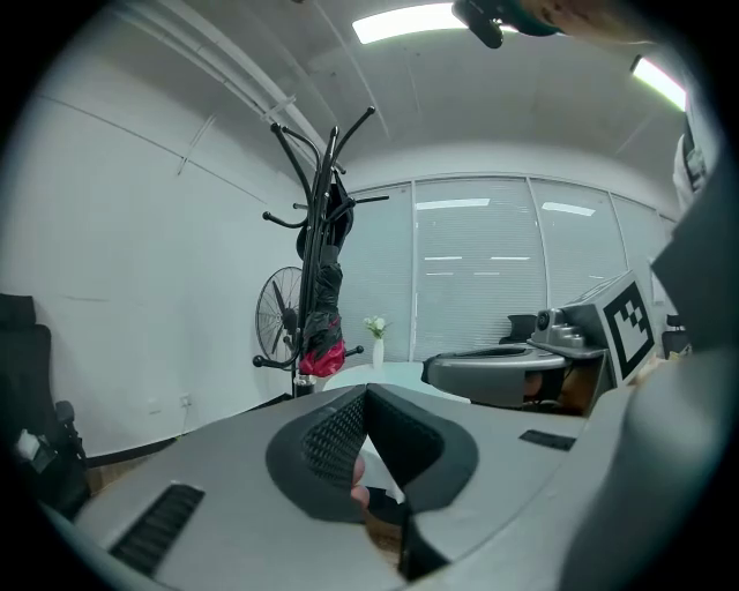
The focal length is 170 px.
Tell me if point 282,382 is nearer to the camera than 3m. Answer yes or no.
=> yes
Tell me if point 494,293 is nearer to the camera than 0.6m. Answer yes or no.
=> no
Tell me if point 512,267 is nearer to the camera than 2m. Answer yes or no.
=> yes
